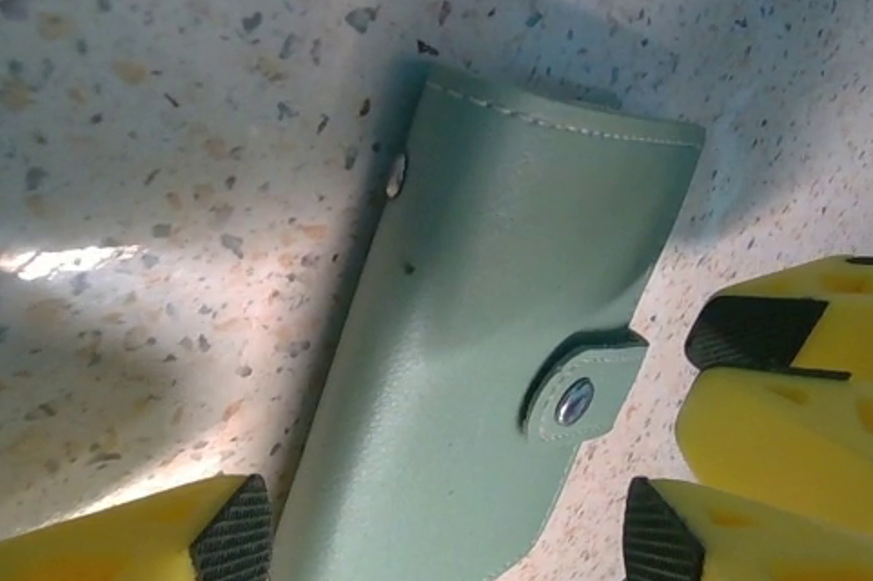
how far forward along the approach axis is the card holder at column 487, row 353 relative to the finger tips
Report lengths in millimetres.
Roughly 24 millimetres
